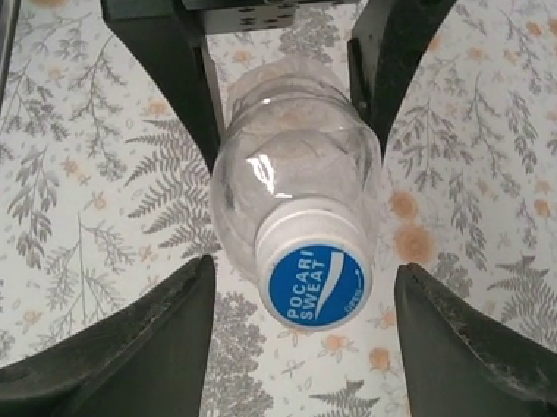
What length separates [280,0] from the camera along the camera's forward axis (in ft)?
0.68

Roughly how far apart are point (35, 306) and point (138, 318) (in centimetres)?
39.7

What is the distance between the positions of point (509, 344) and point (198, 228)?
43.6 centimetres

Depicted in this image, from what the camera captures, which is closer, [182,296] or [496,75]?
[182,296]

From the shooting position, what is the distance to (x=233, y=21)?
0.756 feet

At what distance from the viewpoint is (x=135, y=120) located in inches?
21.29

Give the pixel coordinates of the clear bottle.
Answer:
[288,167]

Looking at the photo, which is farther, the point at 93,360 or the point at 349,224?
the point at 349,224

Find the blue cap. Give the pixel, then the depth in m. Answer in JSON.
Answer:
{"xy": [311, 278], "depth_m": 0.144}

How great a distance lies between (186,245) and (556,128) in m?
0.45

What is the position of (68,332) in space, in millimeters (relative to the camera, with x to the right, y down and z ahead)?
(-163, 97, 458)

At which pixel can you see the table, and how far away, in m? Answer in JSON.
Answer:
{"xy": [529, 147], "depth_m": 0.632}

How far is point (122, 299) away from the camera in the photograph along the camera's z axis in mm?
477

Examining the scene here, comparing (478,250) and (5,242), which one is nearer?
(5,242)

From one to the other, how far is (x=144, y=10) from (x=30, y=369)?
11.8 cm

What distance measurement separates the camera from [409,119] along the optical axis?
61.1 cm

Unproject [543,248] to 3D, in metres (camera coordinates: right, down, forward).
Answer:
(0.275, 0.041, 0.584)

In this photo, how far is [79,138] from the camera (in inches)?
20.58

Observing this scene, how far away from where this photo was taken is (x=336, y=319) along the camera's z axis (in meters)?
0.15

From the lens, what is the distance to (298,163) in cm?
17.2
